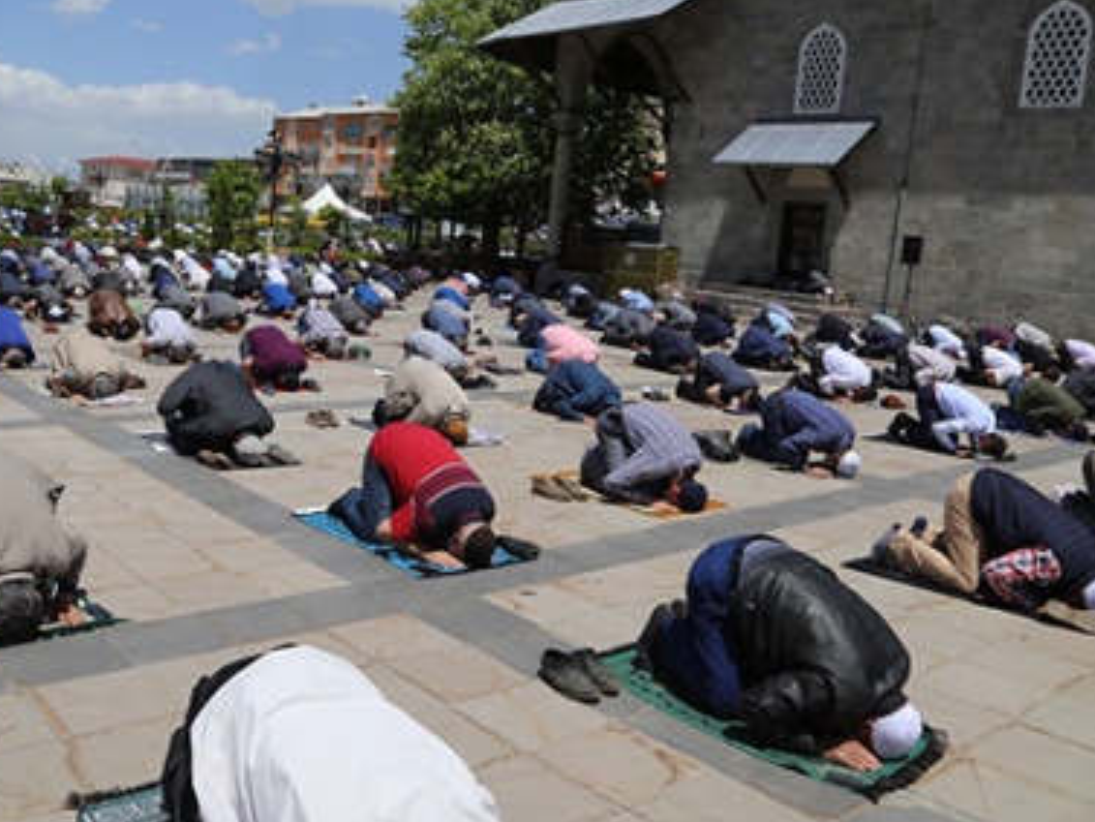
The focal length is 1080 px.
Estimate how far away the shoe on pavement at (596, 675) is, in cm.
498.8
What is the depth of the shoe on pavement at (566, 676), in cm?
492.6
